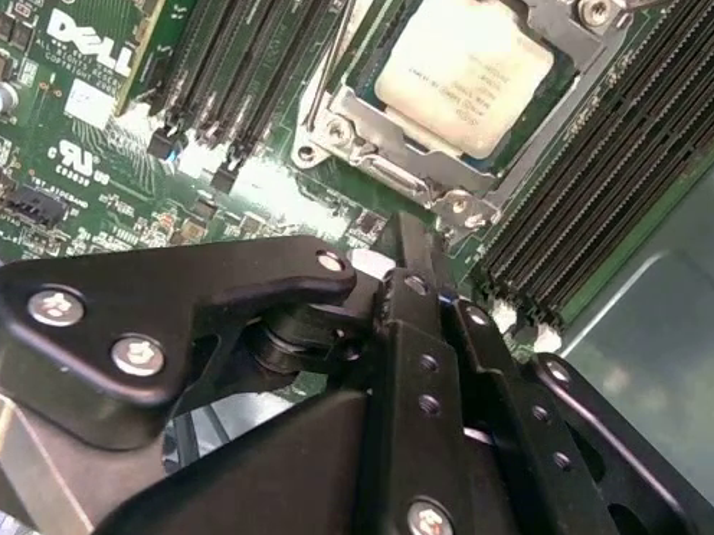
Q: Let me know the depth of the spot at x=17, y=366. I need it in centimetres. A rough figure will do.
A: I'd estimate 7 cm.
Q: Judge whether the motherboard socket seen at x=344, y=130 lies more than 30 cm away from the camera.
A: No
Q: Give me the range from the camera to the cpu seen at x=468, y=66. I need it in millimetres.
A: Roughly 170 mm.
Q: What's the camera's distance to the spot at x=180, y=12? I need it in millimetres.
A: About 157 mm from the camera.
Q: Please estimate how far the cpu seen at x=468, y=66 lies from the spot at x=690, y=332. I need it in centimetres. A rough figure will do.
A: 11 cm or so.
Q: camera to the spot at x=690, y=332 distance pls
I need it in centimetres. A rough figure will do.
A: Roughly 17 cm.
